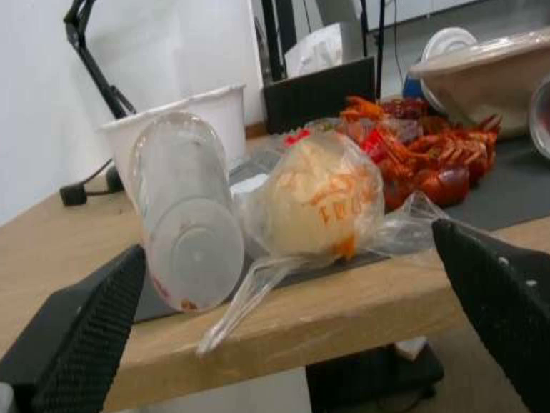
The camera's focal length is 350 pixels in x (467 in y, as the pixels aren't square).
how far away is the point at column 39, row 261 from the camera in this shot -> 37.0 cm
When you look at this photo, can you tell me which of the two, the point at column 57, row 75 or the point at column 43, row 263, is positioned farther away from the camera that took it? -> the point at column 57, row 75
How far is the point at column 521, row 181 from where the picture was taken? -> 26.2 cm
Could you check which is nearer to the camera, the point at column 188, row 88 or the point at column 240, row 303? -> the point at column 240, row 303
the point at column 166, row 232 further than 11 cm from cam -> yes
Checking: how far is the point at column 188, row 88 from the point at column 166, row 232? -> 61.2 cm
